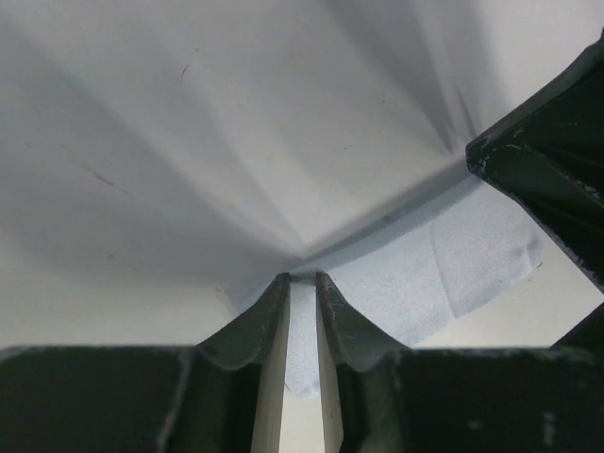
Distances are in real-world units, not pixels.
Prompt: Estimate the distance that separates the spot at pixel x=322, y=20 and the spot at pixel x=571, y=74. Tell me briefly.
Response: I get 7.6 centimetres.

Prompt: If I'm looking through this camera, how far away is the spot at pixel x=528, y=235? Tell me briefly.
Response: It's roughly 17.5 centimetres from the lens.

Prompt: Need depth of the spot at pixel x=143, y=162 from the camera. Tell me briefly.
Response: Roughly 12.5 centimetres.

